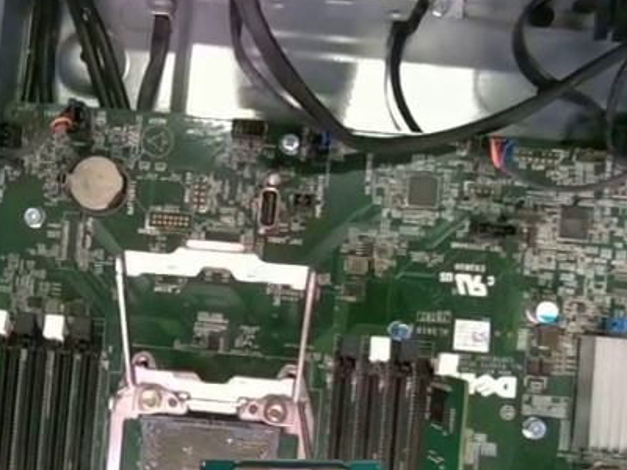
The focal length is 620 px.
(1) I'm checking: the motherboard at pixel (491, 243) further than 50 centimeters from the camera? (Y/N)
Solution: N
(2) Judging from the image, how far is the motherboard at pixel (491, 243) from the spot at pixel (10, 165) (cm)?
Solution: 18.5 centimeters
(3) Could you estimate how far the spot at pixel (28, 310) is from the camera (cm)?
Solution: 22.4 centimeters
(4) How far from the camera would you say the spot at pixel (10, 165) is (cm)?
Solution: 23.0 centimeters
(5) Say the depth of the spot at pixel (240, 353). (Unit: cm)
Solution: 22.9 centimeters
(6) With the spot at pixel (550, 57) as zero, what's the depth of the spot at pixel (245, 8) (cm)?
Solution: -9.3 centimeters
